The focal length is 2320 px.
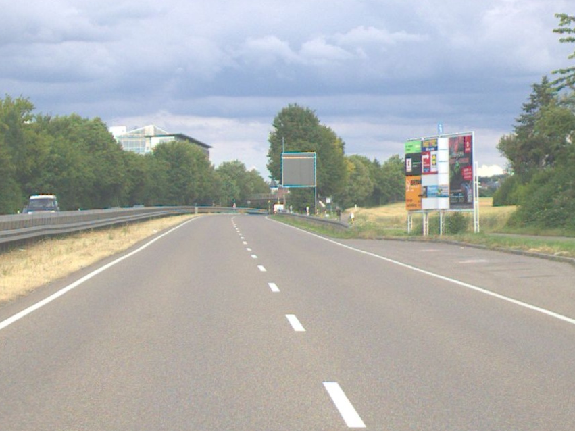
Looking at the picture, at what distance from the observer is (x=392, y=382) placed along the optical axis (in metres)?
19.8

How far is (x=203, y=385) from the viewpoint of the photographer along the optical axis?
63.7ft

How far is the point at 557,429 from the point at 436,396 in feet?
9.12

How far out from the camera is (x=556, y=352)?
23.6 m

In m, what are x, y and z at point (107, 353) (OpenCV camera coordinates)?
(-1.80, 1.37, 23.12)

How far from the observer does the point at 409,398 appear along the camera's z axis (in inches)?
721

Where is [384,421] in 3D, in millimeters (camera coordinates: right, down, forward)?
(680, 1439, 16266)

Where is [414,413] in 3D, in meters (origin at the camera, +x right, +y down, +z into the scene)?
(0.93, 1.44, 16.95)

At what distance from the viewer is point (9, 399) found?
1790cm

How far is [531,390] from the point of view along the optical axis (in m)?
19.1

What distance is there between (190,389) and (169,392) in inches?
8.8

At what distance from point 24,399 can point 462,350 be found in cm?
740

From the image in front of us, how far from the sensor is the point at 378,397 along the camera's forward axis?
18.3m

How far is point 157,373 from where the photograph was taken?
66.9 ft

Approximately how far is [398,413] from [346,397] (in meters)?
1.32

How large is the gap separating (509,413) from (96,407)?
3.07 metres

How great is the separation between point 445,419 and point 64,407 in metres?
2.86

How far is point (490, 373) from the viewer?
20.9 meters
